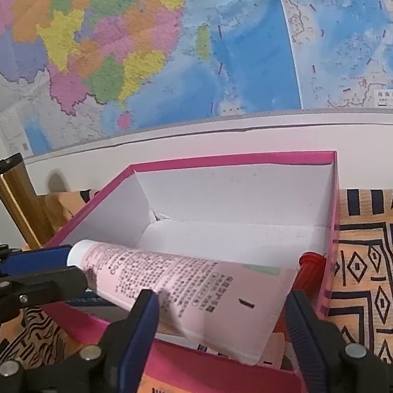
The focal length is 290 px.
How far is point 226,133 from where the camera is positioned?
37.8 centimetres

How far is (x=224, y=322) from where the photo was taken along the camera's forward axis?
0.11 m

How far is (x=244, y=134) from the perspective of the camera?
0.36m

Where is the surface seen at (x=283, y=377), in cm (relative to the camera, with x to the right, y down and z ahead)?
(4.2, 8.9, 11.7)

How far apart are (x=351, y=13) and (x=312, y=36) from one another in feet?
0.18

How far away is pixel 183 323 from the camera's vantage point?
0.383 feet

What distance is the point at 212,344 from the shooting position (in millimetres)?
107

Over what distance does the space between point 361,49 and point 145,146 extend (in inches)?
13.38

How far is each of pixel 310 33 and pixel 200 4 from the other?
13.6 cm

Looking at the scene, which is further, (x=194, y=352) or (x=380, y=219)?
(x=380, y=219)

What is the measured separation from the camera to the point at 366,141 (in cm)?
29.0

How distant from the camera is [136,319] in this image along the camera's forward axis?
0.09 meters

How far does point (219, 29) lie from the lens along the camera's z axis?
304 mm

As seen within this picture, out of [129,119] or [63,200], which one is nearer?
[129,119]

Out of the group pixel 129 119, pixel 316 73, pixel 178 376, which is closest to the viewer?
pixel 178 376

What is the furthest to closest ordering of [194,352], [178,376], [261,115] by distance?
[261,115]
[178,376]
[194,352]

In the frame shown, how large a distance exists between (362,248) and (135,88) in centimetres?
37.8

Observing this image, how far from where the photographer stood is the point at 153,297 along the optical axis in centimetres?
10.9

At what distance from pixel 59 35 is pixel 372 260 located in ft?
1.93

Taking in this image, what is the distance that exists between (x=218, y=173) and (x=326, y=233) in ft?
0.51

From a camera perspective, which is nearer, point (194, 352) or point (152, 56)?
point (194, 352)

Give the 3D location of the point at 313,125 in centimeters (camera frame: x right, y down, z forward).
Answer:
(13.6, -8.6, 31.4)

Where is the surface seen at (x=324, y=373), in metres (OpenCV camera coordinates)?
(0.034, 0.048, 0.061)
